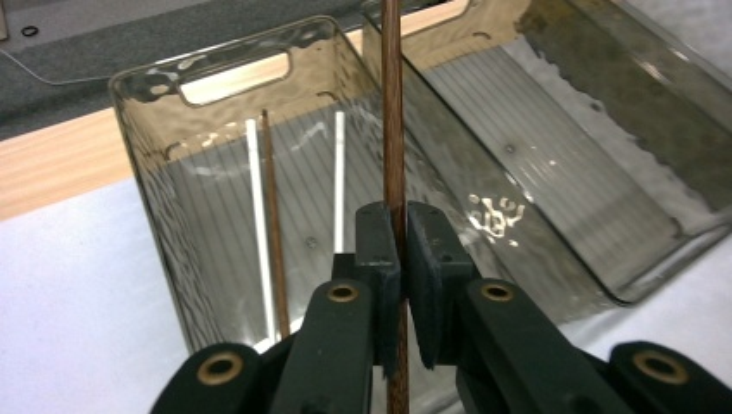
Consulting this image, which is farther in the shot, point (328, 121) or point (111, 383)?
point (328, 121)

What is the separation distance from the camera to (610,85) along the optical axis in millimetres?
293

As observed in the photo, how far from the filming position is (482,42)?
0.370 metres

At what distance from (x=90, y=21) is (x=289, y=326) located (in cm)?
163.1

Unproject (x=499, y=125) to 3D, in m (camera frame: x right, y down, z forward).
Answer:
(0.117, -0.072, 0.327)

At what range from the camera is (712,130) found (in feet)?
0.803

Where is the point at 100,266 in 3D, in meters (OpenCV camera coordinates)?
(-0.181, 0.040, 0.254)

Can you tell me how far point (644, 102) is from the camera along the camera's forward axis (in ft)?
0.901

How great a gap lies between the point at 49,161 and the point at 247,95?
0.181m

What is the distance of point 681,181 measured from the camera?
0.903 ft

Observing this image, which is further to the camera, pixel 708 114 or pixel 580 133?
pixel 580 133

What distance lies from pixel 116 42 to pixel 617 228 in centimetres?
159.0

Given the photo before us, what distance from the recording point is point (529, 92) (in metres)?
0.347

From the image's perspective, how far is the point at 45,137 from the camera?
0.323 m

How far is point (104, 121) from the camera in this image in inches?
13.18

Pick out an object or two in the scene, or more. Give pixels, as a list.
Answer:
- thin brown wooden chopstick (394, 112)

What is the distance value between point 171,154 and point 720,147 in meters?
0.390

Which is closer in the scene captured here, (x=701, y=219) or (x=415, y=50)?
(x=701, y=219)
